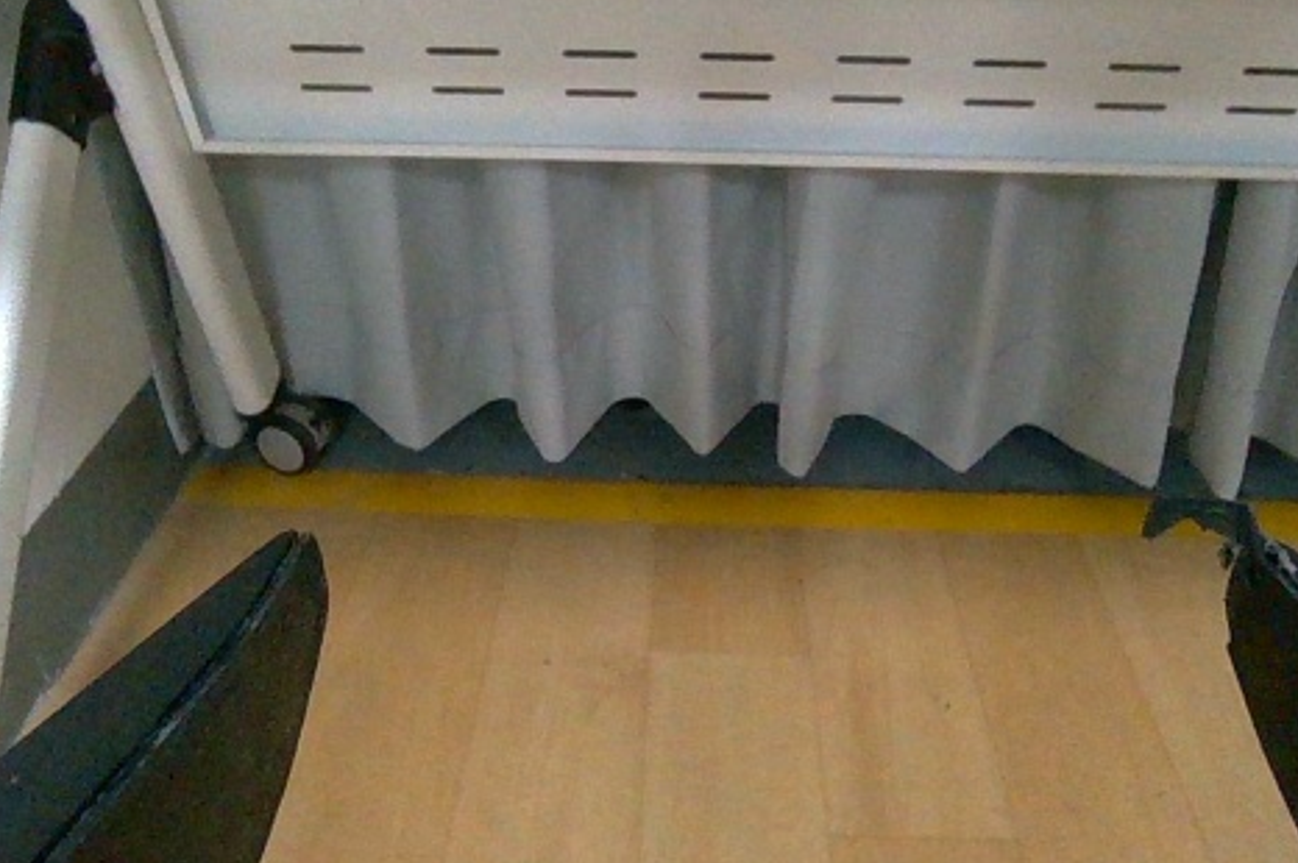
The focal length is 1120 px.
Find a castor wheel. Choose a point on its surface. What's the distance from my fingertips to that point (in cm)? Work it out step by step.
Where the fingertips would meet: at (751, 539), depth ≈ 10.2 cm
Castor wheel: at (293, 435), depth ≈ 92.8 cm
Ahead = object depth - fingertip depth = 92.8 - 10.2 = 82.6 cm
Right of the fingertips ≈ -31.0 cm
Down from the fingertips ≈ 8.7 cm
Distance = √(ahead² + right² + down²) = √(82.6² + (-31.0)² + 8.7²) = 88.7 cm
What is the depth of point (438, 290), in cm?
88.9
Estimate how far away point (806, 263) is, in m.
0.85
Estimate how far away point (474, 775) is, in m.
0.72
